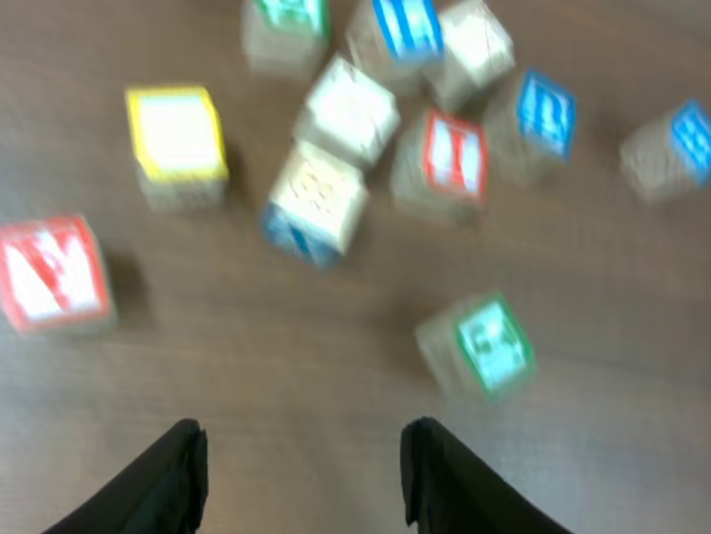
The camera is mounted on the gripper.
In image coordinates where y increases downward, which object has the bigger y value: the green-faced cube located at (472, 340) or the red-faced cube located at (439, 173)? The green-faced cube.
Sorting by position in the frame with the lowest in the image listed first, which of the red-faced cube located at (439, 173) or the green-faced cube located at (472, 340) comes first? The green-faced cube.
